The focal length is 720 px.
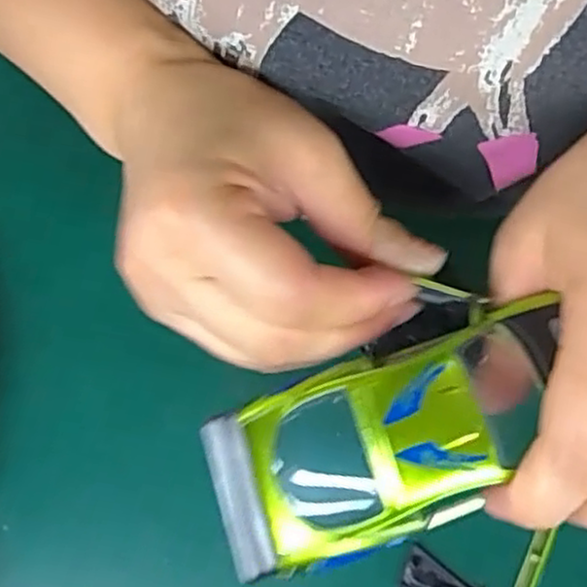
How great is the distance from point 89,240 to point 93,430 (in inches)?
3.34

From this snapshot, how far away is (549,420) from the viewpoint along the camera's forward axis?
0.191m

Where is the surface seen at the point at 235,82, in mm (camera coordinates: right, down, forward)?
(-18, -69, 226)

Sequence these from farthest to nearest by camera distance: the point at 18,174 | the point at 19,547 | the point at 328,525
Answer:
1. the point at 18,174
2. the point at 19,547
3. the point at 328,525

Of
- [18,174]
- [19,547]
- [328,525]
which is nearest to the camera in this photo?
[328,525]

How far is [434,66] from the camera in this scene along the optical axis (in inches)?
8.73

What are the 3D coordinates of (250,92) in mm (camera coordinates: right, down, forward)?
(-14, -64, 224)

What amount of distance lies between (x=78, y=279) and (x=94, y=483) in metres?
0.088

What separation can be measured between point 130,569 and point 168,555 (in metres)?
0.014

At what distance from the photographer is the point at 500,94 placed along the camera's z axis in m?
0.226

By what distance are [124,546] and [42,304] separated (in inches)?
4.19

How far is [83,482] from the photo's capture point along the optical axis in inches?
12.01

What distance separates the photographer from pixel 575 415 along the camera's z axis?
0.187m

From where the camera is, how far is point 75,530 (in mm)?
301

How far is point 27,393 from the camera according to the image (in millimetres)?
315

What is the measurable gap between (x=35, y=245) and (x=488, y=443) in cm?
22.5

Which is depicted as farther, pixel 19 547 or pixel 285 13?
pixel 19 547

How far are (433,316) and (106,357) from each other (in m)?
0.153

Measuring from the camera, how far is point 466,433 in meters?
0.199

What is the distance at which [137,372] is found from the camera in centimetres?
31.8

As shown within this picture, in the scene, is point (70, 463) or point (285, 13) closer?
point (285, 13)

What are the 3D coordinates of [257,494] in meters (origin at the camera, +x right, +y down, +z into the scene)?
(-0.009, 0.053, 0.207)

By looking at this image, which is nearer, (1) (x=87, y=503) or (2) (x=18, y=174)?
(1) (x=87, y=503)
